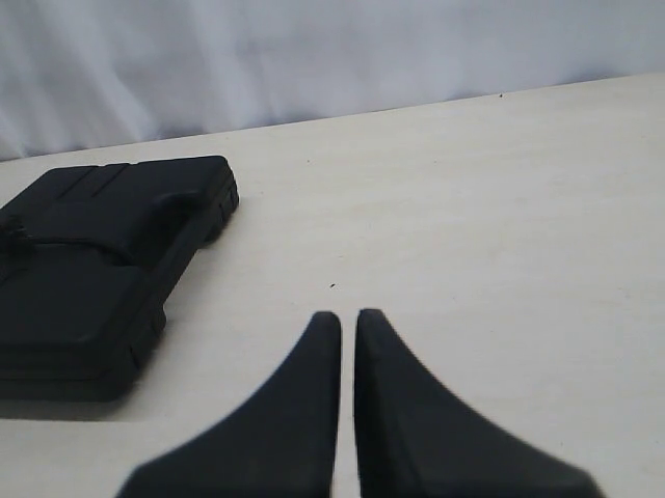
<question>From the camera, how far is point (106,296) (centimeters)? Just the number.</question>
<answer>35.1</answer>
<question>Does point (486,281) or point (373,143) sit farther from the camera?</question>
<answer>point (373,143)</answer>
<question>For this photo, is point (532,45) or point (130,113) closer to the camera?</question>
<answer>point (532,45)</answer>
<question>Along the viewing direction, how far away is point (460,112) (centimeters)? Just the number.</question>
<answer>65.0</answer>
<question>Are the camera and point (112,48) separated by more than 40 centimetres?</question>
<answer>yep</answer>
